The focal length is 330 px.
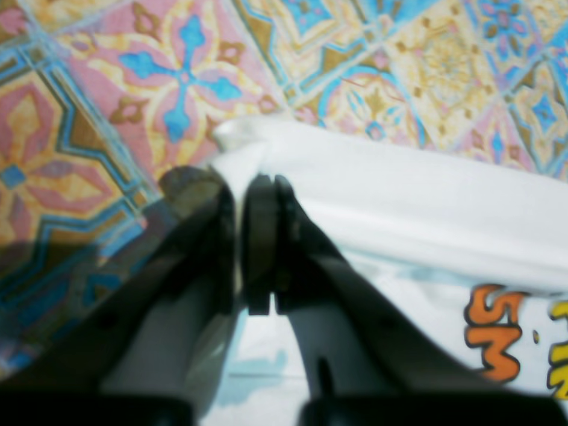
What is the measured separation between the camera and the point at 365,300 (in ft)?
0.234

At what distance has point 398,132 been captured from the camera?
22.1 centimetres

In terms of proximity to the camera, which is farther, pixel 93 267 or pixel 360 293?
pixel 93 267

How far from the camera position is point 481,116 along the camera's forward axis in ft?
0.862

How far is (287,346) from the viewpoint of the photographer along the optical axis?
0.165 meters

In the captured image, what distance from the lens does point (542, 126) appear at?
300mm

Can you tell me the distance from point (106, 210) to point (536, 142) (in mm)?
335

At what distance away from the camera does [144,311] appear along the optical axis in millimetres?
63

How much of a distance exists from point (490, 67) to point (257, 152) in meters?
0.224

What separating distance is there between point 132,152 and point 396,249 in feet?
0.492

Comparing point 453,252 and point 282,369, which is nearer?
point 282,369

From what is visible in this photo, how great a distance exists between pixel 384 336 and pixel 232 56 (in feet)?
0.523

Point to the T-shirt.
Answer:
[406, 202]

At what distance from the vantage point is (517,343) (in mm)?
249

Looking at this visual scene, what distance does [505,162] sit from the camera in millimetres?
271

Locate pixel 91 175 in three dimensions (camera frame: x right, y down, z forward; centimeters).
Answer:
(-8.6, -1.7, 13.9)

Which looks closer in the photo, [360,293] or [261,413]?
[360,293]

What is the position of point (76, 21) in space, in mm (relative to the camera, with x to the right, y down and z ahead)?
(-93, -86, 139)
